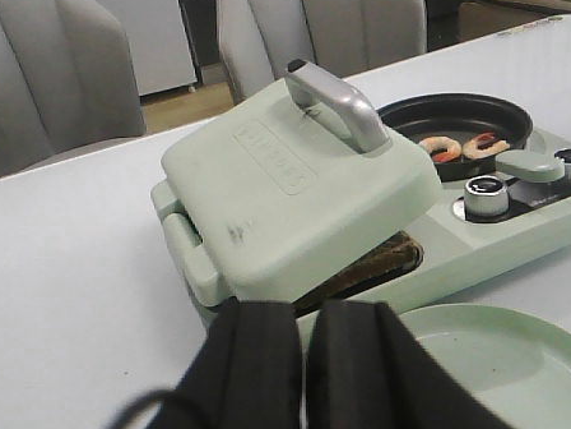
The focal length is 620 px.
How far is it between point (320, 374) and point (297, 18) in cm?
139.4

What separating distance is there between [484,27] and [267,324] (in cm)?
189.7

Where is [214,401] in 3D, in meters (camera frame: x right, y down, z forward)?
(-0.010, 0.025, 0.086)

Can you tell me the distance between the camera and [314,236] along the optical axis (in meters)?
0.406

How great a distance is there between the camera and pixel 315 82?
480 mm

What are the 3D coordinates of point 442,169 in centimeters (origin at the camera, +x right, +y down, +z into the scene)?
(13.6, -3.9, 53.3)

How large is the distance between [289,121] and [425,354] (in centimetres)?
44.2

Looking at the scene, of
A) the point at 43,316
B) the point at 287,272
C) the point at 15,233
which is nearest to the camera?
the point at 287,272

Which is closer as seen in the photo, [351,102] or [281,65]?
[351,102]

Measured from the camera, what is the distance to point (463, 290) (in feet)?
1.652

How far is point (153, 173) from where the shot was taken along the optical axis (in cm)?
79.6

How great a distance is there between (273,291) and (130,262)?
26.4cm

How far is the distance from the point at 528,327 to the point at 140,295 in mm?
331

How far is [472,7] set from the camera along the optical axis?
6.008 ft

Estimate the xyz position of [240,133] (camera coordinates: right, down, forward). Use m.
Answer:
(-0.040, -0.071, 0.547)

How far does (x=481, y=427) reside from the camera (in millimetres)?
76

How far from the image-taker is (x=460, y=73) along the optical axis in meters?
0.929

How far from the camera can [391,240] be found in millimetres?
446

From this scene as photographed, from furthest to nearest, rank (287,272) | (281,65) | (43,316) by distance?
(281,65), (43,316), (287,272)

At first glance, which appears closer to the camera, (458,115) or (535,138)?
(535,138)

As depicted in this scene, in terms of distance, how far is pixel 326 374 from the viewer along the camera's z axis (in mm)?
95

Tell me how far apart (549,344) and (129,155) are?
0.608 meters

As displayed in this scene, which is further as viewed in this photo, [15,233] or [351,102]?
[15,233]
